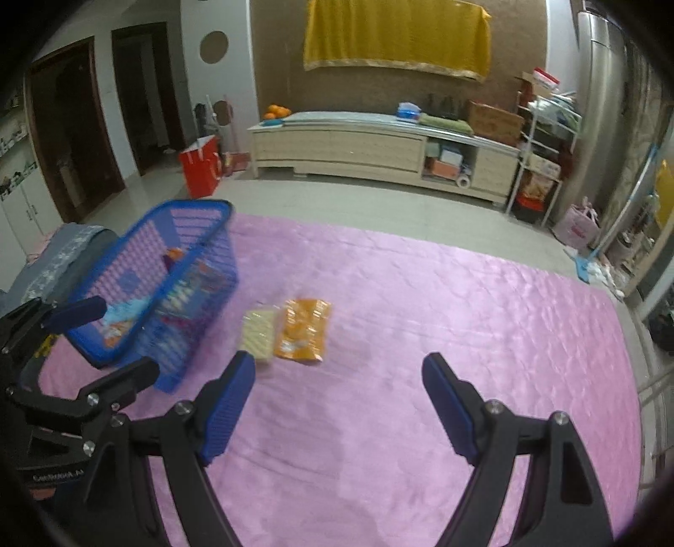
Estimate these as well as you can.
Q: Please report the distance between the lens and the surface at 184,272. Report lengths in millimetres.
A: roughly 241 millimetres
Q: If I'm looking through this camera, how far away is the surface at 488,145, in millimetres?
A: roughly 1133 millimetres
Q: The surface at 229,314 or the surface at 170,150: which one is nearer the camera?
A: the surface at 229,314
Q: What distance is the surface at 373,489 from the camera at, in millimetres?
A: roughly 197 millimetres
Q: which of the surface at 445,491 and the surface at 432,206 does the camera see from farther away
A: the surface at 432,206
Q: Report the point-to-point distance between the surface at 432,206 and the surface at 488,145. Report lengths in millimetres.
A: roughly 535 millimetres
